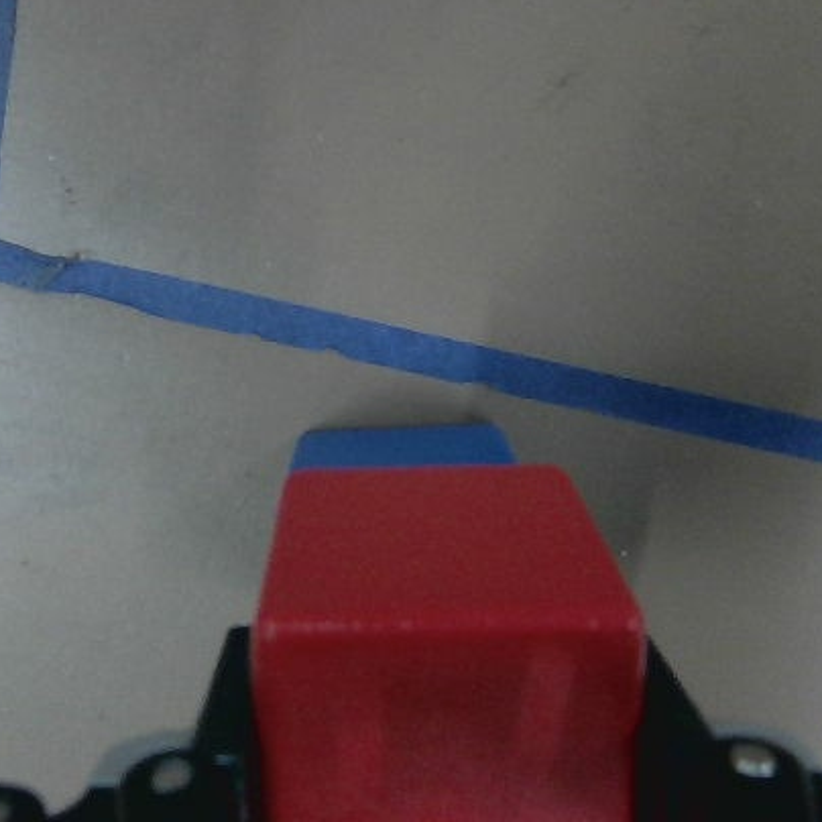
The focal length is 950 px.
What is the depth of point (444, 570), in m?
0.14
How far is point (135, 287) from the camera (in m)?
0.22
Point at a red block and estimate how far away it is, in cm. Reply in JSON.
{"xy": [450, 654], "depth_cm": 13.1}
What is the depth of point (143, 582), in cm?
23.2
